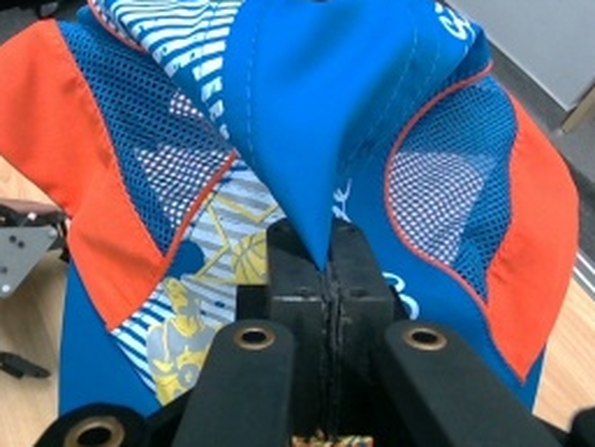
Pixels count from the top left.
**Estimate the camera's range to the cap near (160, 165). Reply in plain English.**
I'd say 130mm.

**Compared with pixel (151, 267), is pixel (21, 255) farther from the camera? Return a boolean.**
True

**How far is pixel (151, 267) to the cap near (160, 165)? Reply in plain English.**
27mm

